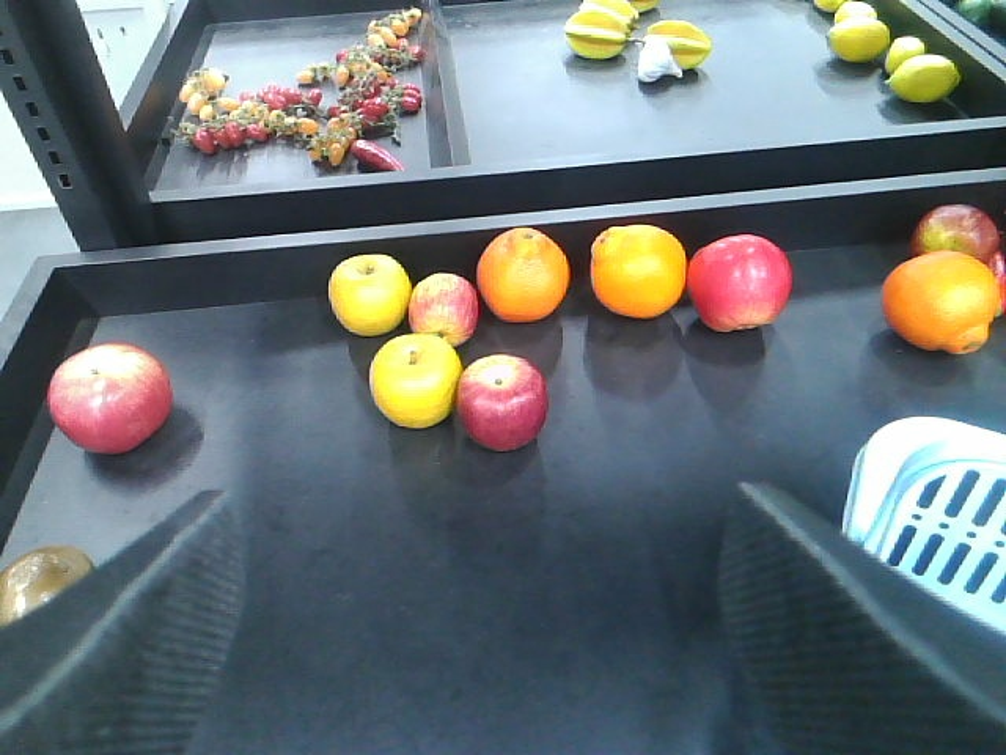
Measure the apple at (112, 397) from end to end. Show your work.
Real size ~ 9.0 cm
Edge pixels: (71, 356), (150, 435)
Apparent size = sqrt((150 - 71)**2 + (435 - 356)**2) = 112 px
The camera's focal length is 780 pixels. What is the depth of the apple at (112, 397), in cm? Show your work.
Distance from the camera = focal length * real size / apparent size = 780 * 9.0 / 112 = 62.7 cm
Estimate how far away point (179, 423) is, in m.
0.70
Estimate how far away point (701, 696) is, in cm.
50.7
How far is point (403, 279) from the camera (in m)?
0.75
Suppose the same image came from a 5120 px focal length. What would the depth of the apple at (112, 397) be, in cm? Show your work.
Distance from the camera = focal length * real size / apparent size = 5120 * 9.0 / 112 = 411.4 cm
